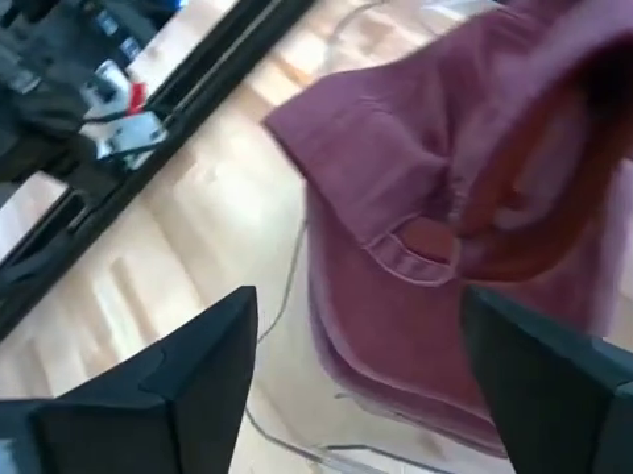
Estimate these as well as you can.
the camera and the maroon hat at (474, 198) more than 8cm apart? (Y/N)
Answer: Y.
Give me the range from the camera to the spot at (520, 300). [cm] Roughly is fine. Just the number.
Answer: 19
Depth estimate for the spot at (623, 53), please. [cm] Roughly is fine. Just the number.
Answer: 12
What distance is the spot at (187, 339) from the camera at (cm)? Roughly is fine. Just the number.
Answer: 8
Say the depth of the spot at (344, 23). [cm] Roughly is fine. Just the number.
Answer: 41
